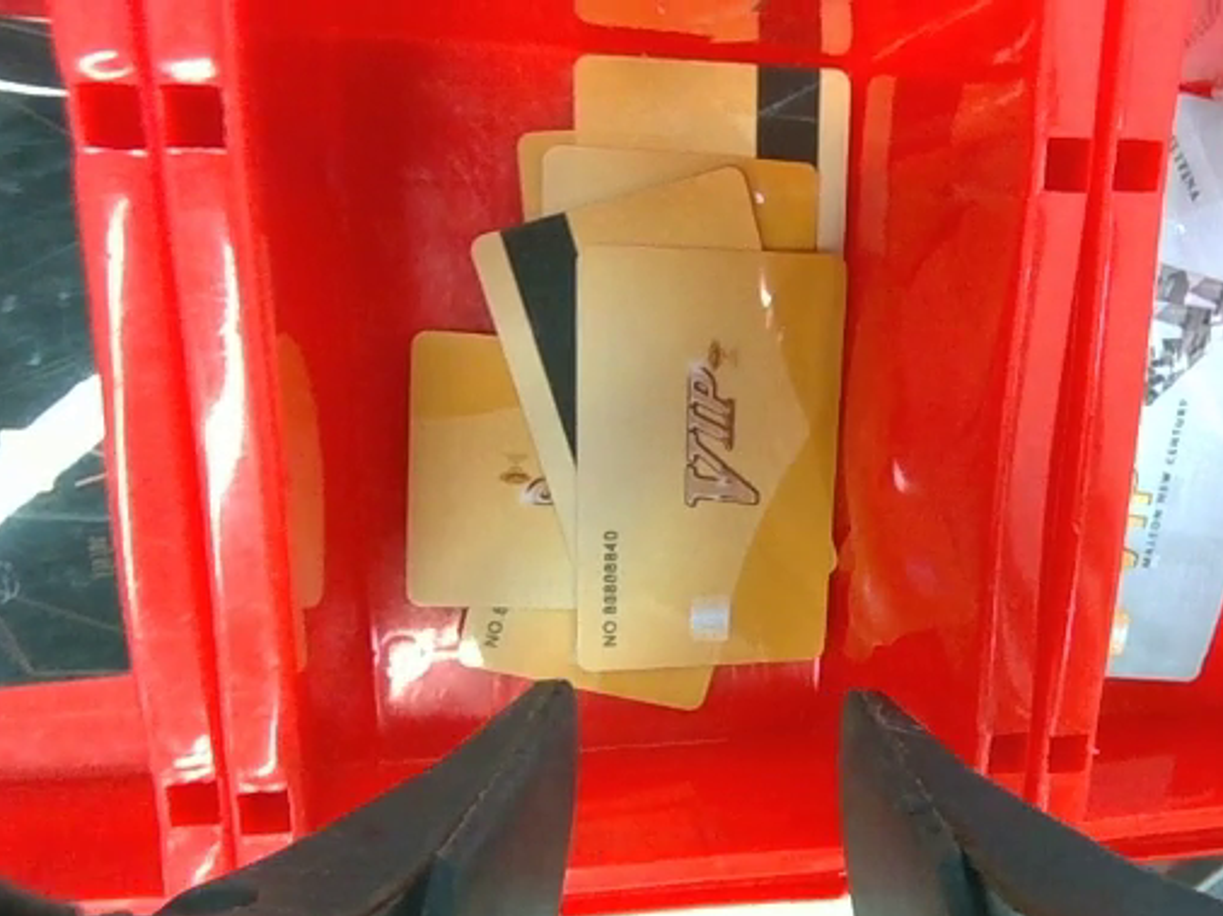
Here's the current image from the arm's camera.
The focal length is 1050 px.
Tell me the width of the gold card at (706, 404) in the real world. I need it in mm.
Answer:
Close to 54 mm.
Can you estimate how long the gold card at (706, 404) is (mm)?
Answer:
Approximately 86 mm.
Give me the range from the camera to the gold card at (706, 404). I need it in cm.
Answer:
Around 21.4 cm.
